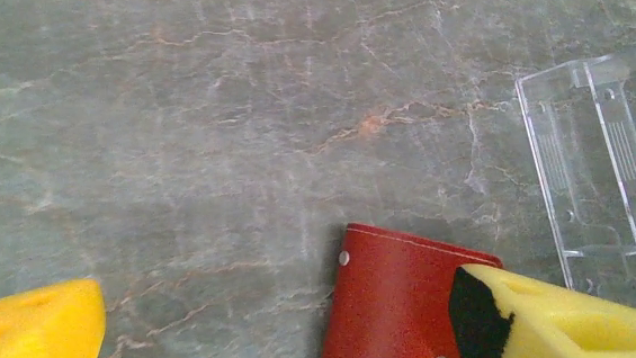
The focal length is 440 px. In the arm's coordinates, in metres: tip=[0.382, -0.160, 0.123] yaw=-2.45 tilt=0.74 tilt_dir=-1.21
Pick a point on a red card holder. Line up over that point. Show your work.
Red card holder: at (390, 343)
Where the gripper would land: (208, 262)
Offset right in the image ≈ 0.075 m
Offset up in the image ≈ -0.033 m
Image right, in the arm's axes = (cos(yaw), sin(yaw)) = (cos(-2.45), sin(-2.45)) = (-0.770, -0.638)
Image up, in the arm's axes = (-sin(yaw), cos(yaw)) = (0.638, -0.770)
Move = offset right × image right + offset up × image up = 0.075 × (-0.770, -0.638) + (-0.033) × (0.638, -0.770) = (-0.079, -0.022) m
Target = tip + move = (0.382, -0.160) + (-0.079, -0.022) = (0.303, -0.182) m
Length of the move = √((-0.079)² + (-0.022)²) = 0.082 m
Lined up already (within 0.02 m)? 0.082 ≥ 0.02, so no
